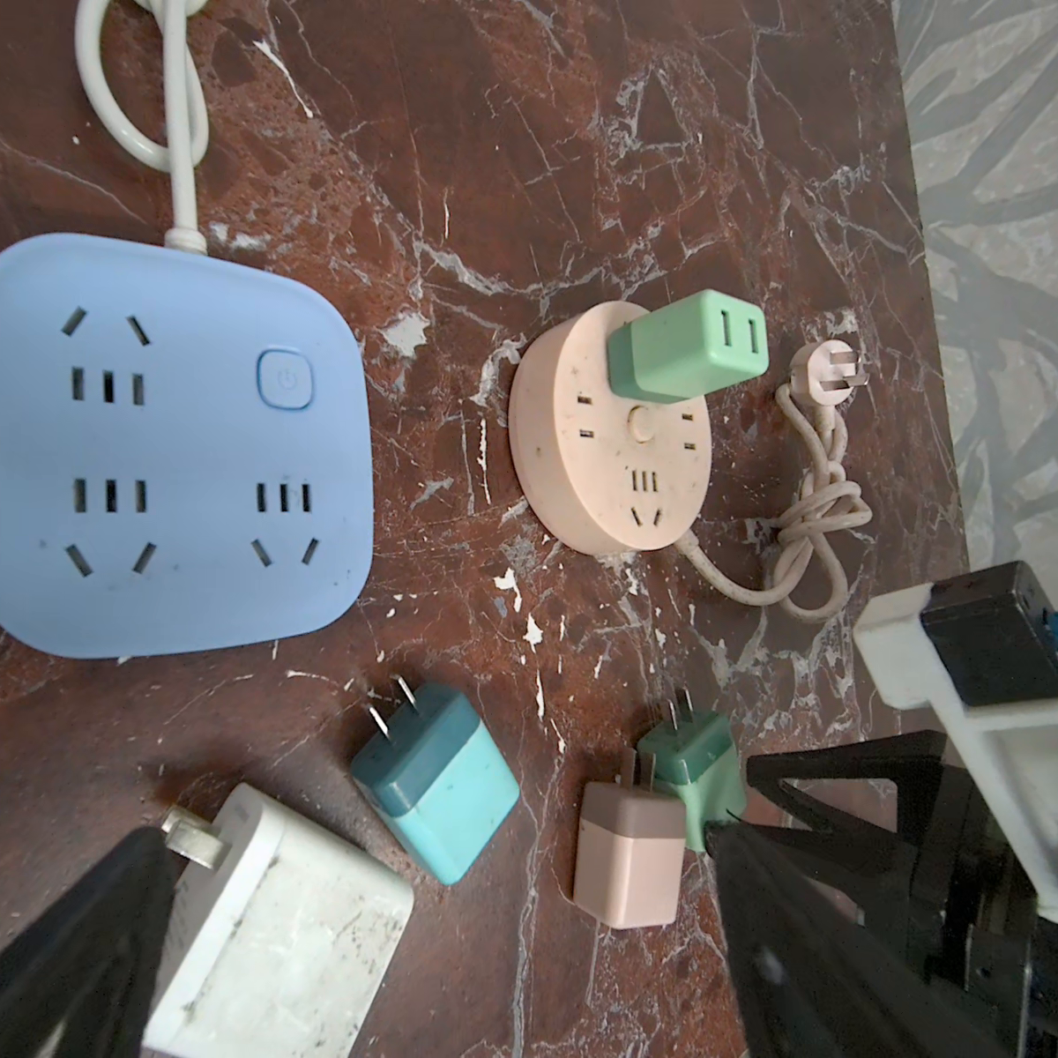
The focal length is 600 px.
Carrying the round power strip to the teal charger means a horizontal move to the left in the frame.
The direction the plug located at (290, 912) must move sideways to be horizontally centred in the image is right.
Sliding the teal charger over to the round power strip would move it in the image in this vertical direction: up.
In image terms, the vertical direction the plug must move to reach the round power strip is up.
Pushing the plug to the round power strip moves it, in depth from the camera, farther
